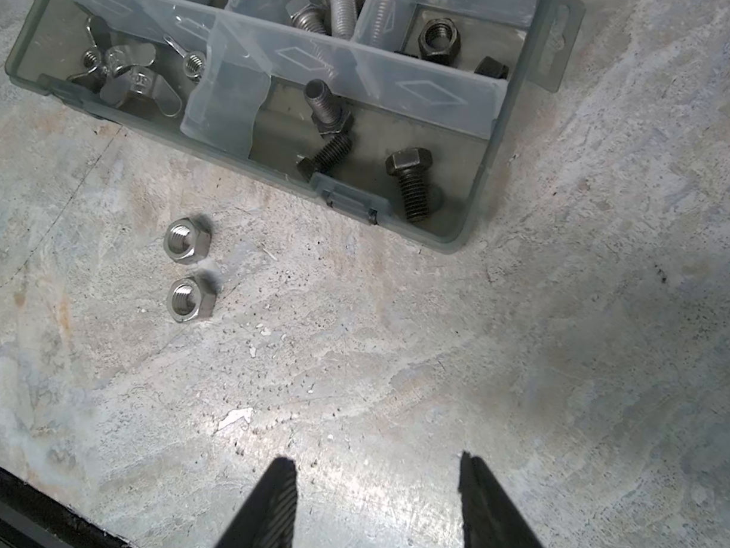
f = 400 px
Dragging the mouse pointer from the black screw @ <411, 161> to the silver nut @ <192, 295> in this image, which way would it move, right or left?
left
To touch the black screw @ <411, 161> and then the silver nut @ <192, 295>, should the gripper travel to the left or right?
left
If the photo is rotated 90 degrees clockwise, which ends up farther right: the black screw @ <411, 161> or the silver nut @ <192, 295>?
the black screw
